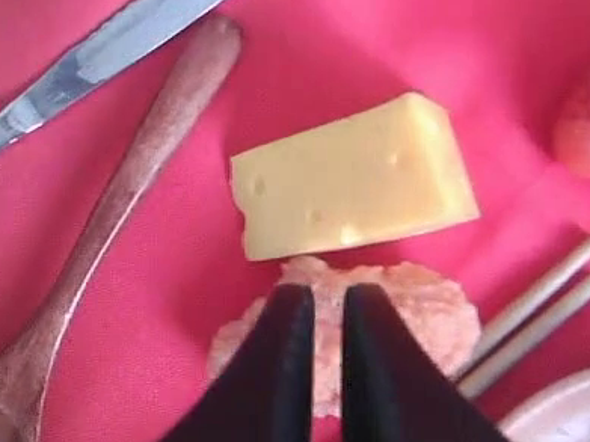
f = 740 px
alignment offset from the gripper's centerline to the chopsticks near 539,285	6.2 cm right and 4.5 cm down
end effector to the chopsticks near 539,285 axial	8.7 cm
